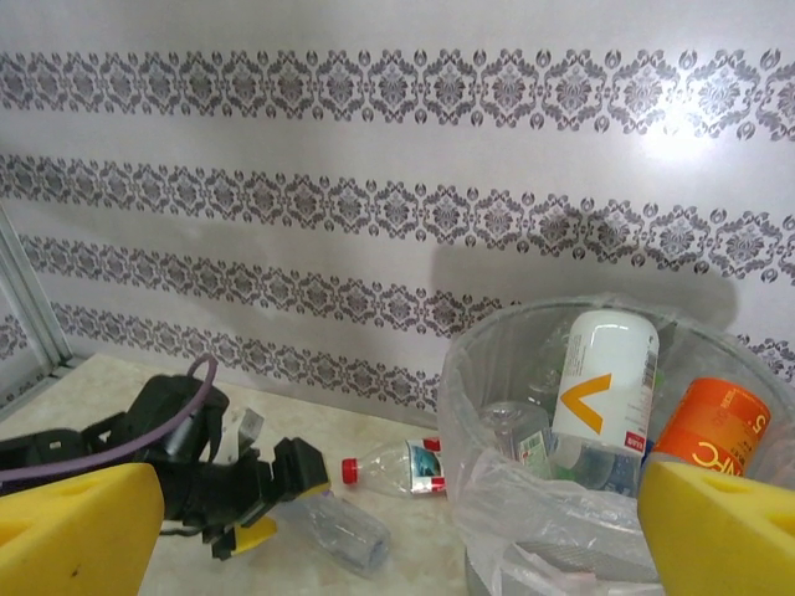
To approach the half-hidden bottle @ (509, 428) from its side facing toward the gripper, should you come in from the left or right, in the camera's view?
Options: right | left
left
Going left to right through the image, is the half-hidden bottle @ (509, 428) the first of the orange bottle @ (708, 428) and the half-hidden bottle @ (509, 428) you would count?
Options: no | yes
yes
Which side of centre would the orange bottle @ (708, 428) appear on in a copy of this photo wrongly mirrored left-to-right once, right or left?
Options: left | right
left
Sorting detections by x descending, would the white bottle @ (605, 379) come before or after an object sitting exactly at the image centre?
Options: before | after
before
